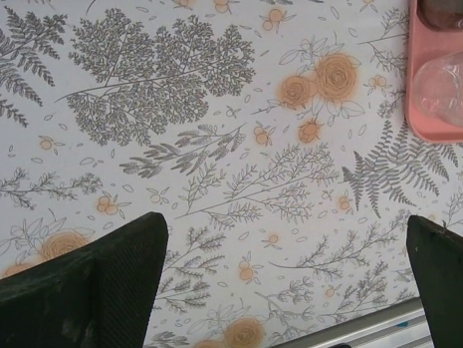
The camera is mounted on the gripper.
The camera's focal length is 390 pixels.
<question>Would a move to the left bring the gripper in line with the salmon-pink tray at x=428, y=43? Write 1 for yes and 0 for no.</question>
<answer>0</answer>
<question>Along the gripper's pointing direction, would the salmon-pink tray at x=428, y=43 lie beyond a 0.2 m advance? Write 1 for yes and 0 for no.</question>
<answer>1</answer>
